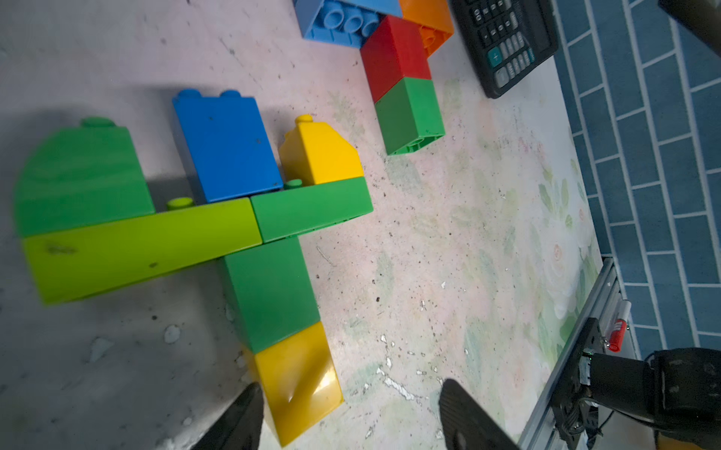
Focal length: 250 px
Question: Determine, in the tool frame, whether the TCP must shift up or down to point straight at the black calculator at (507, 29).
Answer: up

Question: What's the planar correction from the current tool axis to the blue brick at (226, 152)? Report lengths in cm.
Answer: left: 5.0, up: 7.2

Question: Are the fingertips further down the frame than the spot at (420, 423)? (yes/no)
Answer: no

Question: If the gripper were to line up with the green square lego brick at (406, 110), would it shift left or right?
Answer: right

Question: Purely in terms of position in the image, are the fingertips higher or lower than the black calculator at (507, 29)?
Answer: lower

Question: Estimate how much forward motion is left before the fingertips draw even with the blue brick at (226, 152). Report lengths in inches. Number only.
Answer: 1.7

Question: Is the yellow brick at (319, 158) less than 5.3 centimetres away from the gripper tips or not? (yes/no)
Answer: no

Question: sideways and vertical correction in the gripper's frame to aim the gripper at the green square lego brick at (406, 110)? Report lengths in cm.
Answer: right: 3.7, up: 8.5

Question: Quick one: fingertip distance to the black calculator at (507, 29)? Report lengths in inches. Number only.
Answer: 15.1

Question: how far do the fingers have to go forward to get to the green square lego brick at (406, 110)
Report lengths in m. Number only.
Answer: 0.127

